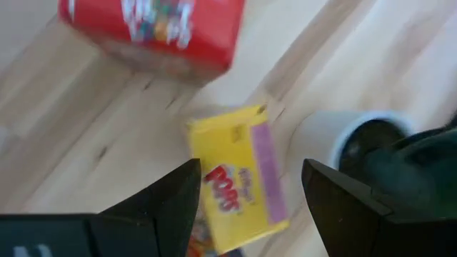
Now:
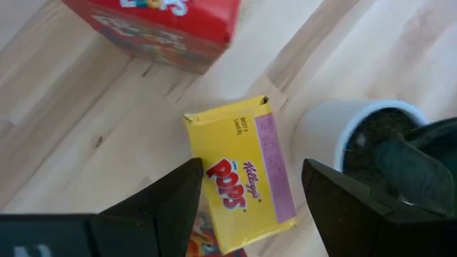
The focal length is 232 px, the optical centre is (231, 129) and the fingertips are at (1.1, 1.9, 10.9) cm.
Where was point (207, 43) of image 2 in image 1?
[208, 67]
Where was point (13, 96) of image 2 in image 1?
[18, 111]
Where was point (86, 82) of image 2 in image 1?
[89, 96]
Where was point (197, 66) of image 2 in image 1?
[197, 81]
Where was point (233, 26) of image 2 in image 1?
[233, 52]
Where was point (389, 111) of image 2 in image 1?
[380, 121]
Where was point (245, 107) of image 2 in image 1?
[242, 116]
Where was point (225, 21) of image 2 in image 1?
[225, 49]
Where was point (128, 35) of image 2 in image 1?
[134, 57]
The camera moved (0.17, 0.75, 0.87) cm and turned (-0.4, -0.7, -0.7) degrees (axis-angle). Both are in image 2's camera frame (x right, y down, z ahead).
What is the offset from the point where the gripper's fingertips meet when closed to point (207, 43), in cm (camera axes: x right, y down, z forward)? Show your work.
Match in image 1: (208, 67)
Lens distortion: small
Without the rotation = (208, 67) rotated by (0.4, 0.7, 0.7) degrees = (212, 65)
Disparity in y = 65 - 43 = 22 px
Pixels from centre = 65 - 129 = -64 px
Depth = (focal length * move down - pixels from centre * move ahead) / disparity = (232 * 0.75 - (-64) * 0.87) / 22 = (174 - (-55.68)) / 22 = 229.68 / 22 = 10.4 cm
Right of the camera = (x - centre x) * depth / focal length = (207 - 231) * 10.4 / 232 = -1.1 cm
Down from the camera = (y - centre y) * depth / focal length = (43 - 129) * 10.4 / 232 = -3.9 cm
Offset = (right, down, depth) - fingertips = (-1.1, -3.9, 10.4) - (1.1, 1.9, 10.9) = (-2.2, -5.8, -0.5) cm
Would the fingertips close on that exact spot? no
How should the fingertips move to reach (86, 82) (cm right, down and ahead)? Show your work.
Match in image 1: (89, 96)
Lens distortion: small
Without the rotation = (89, 96) rotated by (0.4, 0.7, 0.7) degrees = (93, 93)
Disparity in y = 93 - 82 = 11 px
Pixels from centre = 93 - 129 = -36 px
Depth = (focal length * move down - pixels from centre * move ahead) / disparity = (232 * 0.75 - (-36) * 0.87) / 11 = (174 - (-31.32)) / 11 = 205.32 / 11 = 18.7 cm
Right of the camera ≈ -11.9 cm
Down from the camera ≈ -3.8 cm
Offset = (right, down, depth) - fingertips = (-11.9, -3.8, 18.7) - (1.1, 1.9, 10.9) = (-13.0, -5.7, 7.8) cm
Would the fingertips close on that exact spot? no
